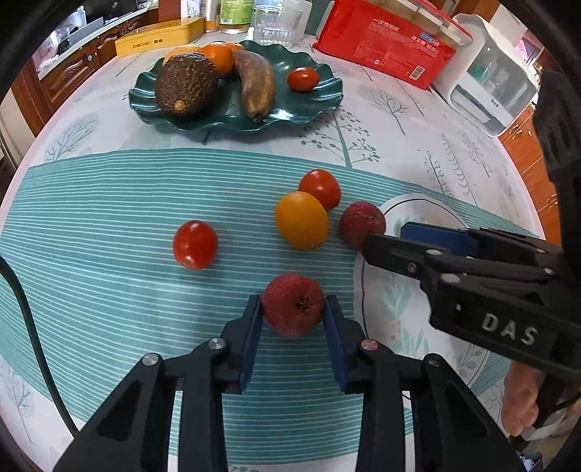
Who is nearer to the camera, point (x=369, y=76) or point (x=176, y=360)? Point (x=176, y=360).
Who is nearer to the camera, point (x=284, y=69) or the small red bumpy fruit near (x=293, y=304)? The small red bumpy fruit near (x=293, y=304).
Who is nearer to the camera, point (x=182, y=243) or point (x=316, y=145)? Point (x=182, y=243).
